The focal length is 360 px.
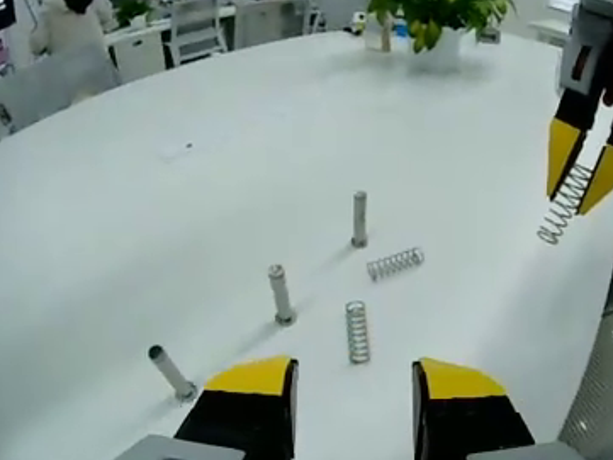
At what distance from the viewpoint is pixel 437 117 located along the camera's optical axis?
580mm

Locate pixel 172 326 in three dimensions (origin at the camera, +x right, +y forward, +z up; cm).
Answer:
(-11.7, 28.7, -8.4)

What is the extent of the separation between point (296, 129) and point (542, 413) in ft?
1.681

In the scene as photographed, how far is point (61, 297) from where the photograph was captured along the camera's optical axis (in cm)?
31.1

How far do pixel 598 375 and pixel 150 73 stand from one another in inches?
123.01

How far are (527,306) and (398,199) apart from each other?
0.191 metres

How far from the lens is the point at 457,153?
478 mm

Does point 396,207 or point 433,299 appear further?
point 396,207

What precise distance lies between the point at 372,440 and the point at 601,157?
225mm

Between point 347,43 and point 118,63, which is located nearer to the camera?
point 347,43

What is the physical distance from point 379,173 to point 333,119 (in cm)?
18.9

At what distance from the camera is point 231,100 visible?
70.9cm

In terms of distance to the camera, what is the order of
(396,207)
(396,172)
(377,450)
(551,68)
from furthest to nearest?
(551,68) → (396,172) → (396,207) → (377,450)

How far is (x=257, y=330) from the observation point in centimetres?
28.2

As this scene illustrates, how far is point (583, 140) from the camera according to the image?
0.164m

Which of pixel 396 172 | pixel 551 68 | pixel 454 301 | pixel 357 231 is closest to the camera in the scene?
pixel 454 301

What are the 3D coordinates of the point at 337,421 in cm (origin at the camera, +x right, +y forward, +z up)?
(1.6, 21.7, -13.0)

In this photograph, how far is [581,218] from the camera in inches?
13.56

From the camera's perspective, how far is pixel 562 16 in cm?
352.5

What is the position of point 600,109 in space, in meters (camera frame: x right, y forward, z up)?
(0.728, 0.638, 0.293)

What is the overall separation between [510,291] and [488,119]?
0.419 m

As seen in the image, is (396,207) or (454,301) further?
(396,207)

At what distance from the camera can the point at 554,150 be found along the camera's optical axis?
17.1 cm
